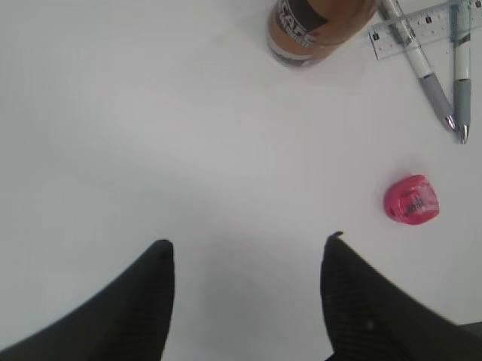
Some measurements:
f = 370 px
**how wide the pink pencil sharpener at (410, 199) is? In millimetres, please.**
The width across the pink pencil sharpener at (410, 199) works out to 42 mm.

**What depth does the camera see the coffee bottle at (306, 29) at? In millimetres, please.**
The coffee bottle at (306, 29) appears at a camera distance of 237 mm.

